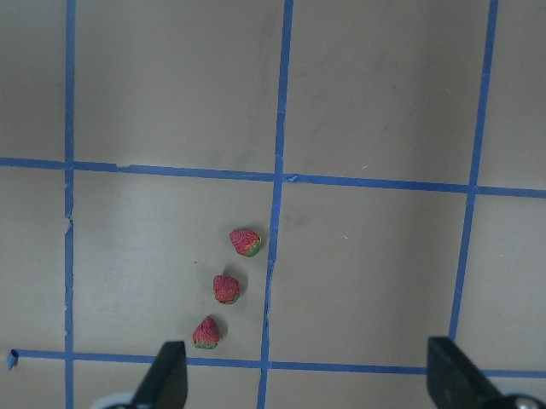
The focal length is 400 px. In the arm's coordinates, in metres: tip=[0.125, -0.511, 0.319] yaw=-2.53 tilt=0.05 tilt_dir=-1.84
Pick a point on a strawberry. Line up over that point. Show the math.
Strawberry: at (245, 240)
Going straight down, the gripper lands at: (276, 235)
Error right in the image ≈ -0.036 m
Error up in the image ≈ -0.001 m
Image right, in the arm's axes = (cos(yaw), sin(yaw)) = (cos(-2.53), sin(-2.53)) = (-0.819, -0.574)
Image up, in the arm's axes = (-sin(yaw), cos(yaw)) = (0.574, -0.819)
Move = error right × image right + error up × image up = -0.036 × (-0.819, -0.574) + (-0.001) × (0.574, -0.819) = (0.029, 0.021) m
Target = tip + move = (0.125, -0.511) + (0.029, 0.021) = (0.154, -0.490) m
Distance to move = √(0.029² + 0.021²) = 0.036 m
Lined up before the move (within 0.02 m)? 0.036 ≥ 0.02, so no
